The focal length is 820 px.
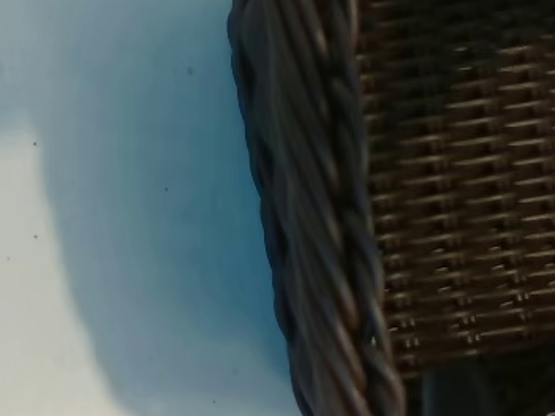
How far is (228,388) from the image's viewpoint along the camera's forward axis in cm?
16.3

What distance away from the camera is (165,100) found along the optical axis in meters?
0.156

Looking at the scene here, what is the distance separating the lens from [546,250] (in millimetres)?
167

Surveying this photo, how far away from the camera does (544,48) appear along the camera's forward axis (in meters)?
0.165

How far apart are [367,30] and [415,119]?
20 mm

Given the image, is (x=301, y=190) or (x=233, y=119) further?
(x=233, y=119)

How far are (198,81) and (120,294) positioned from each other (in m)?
0.043

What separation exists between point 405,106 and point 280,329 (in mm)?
51

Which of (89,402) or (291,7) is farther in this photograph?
(89,402)

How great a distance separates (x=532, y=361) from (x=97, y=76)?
102mm

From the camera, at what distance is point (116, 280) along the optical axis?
153 mm

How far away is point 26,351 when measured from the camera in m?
0.147

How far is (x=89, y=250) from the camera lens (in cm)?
15.1

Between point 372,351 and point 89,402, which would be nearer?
point 372,351

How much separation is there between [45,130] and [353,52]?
0.066m

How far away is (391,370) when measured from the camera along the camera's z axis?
0.363ft

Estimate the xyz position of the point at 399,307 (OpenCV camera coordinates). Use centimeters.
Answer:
(2.4, 1.9, 16.1)

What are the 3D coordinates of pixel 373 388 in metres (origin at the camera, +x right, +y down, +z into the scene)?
(0.013, 0.024, 0.110)

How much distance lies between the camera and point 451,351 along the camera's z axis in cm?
16.3

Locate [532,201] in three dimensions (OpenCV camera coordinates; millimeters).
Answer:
(52, -1, 166)
